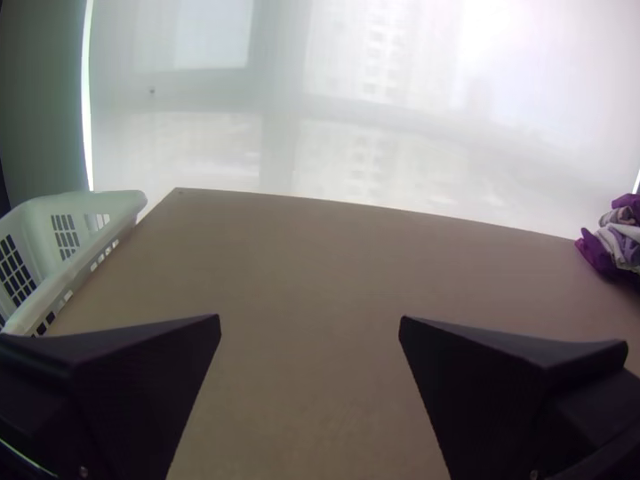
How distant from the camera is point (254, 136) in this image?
63.9cm

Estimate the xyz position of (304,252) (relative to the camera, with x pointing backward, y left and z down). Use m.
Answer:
(-0.415, 0.021, 0.016)

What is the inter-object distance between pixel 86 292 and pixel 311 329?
0.865 feet

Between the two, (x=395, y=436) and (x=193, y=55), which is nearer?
(x=395, y=436)

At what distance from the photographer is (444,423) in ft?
0.245

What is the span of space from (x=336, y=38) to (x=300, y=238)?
43.1 centimetres

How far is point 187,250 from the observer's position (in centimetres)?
38.1

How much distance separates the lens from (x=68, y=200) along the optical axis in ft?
1.511

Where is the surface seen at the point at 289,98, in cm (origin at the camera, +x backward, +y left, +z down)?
(-59.7, 6.3, -30.0)

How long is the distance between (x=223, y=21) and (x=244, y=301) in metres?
0.585

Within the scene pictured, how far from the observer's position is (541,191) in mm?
659

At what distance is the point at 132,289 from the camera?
298mm

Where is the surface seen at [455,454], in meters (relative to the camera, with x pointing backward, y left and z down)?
(-0.066, -0.040, 0.061)

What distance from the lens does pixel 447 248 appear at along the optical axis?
1.580 feet

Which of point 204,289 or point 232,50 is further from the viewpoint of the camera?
point 232,50

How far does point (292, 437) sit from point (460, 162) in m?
0.658

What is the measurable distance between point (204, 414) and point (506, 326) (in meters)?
0.346

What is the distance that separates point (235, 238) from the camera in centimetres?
42.1

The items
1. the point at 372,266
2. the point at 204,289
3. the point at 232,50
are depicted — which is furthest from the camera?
the point at 232,50

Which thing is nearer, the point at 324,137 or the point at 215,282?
the point at 215,282

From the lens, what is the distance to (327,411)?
214mm

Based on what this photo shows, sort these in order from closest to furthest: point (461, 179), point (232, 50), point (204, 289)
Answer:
1. point (204, 289)
2. point (232, 50)
3. point (461, 179)

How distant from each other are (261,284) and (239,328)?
73 millimetres
